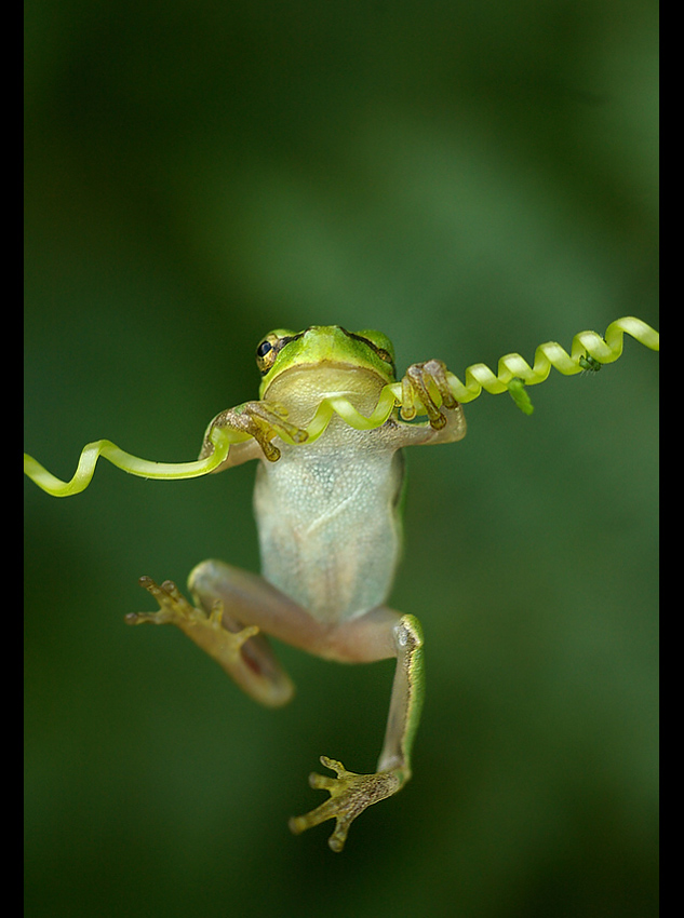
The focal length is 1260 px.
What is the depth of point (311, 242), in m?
0.153
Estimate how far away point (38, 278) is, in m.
0.148
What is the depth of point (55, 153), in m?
0.148
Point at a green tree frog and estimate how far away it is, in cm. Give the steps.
Pixel: (322, 541)
Endpoints: (309, 826), (335, 325)
Apparent size = sqrt((335 - 309)^2 + (826 - 325)^2) = 502 px
True size ≈ 5.2 cm
Depth = focal length * true size / apparent size = 1260 * 5.2 / 502 = 13.1 cm
